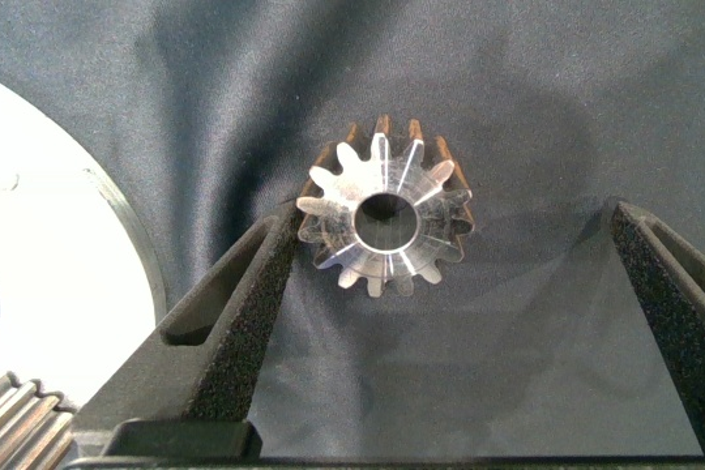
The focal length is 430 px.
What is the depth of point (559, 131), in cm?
11.4
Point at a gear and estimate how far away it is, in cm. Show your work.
Pixel: (387, 222)
Opposite edges: (346, 142), (418, 274)
Span in the image = sqrt((418 - 346)**2 + (274 - 142)**2) = 150 px
Physical span ~ 3.7 cm
Depth = focal length * physical span / span in the image = 430 * 3.7 / 150 = 10.6 cm
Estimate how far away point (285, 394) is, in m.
0.156
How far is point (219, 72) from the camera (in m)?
0.105
